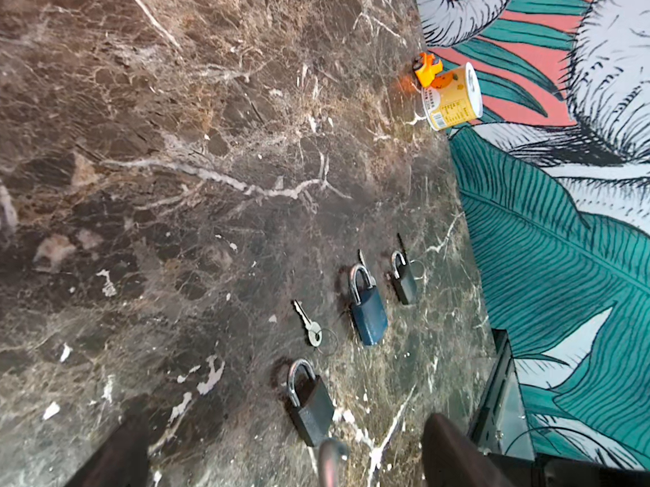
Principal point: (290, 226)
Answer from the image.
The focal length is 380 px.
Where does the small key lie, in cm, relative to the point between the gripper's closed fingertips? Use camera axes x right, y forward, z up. (2.4, 18.6, -2.4)
